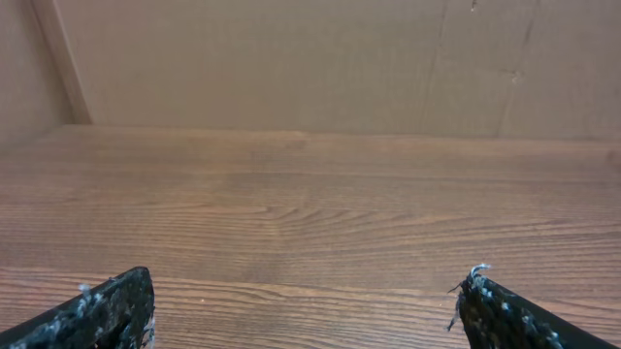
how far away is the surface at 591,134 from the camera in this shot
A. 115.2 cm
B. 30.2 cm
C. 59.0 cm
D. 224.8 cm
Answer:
C.
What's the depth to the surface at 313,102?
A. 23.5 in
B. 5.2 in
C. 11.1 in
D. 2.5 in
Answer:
A.
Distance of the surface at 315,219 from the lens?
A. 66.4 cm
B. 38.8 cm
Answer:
B.
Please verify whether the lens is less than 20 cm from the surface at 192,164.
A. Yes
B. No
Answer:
B.
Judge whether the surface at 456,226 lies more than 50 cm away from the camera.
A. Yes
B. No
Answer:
B.
